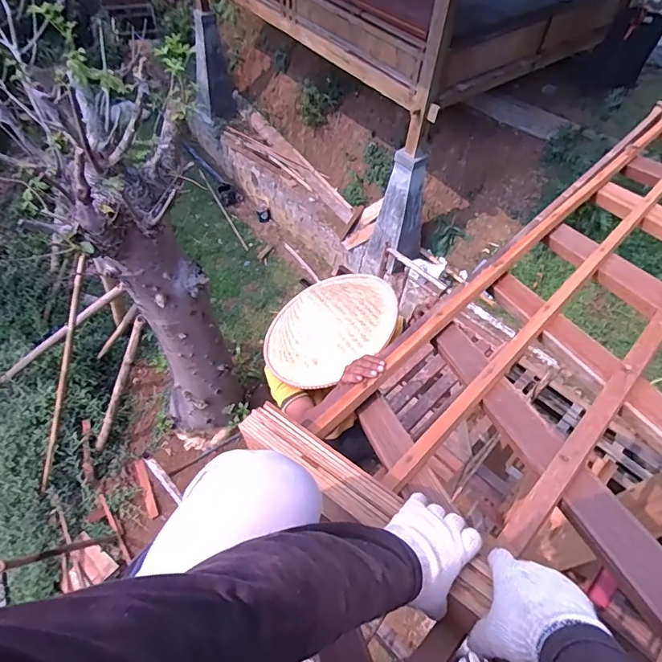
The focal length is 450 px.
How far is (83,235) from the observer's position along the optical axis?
243.5cm

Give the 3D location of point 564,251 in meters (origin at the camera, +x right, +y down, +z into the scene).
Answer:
(0.652, -0.223, 1.262)

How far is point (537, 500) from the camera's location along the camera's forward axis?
66.5cm

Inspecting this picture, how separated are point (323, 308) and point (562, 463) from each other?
0.748 metres

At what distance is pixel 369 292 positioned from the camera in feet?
4.555

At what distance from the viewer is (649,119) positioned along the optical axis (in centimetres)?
178.4

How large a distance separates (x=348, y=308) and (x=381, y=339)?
0.418 ft

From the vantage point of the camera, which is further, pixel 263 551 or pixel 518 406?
pixel 518 406

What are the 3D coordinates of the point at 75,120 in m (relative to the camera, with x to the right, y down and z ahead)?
(-1.320, -1.087, 2.340)

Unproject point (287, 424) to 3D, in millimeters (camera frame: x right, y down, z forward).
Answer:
(-77, 165, 797)

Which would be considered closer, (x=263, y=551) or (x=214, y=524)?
(x=263, y=551)

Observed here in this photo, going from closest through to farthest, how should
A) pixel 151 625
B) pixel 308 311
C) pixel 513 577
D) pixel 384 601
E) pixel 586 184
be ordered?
1. pixel 151 625
2. pixel 384 601
3. pixel 513 577
4. pixel 308 311
5. pixel 586 184

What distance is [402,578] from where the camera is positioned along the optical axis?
1.451ft

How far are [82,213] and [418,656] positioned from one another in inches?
94.60

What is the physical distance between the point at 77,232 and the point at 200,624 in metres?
2.591

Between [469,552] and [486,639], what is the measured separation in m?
0.087

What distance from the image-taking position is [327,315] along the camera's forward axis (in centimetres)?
128.4

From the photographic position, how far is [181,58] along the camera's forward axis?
95.06 inches

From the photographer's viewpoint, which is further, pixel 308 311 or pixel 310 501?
pixel 308 311

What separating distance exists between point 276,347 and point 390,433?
60.6 cm

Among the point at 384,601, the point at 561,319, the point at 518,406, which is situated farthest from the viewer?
the point at 561,319

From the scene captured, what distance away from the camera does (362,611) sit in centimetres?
40.1

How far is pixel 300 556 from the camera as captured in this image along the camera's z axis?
361 mm
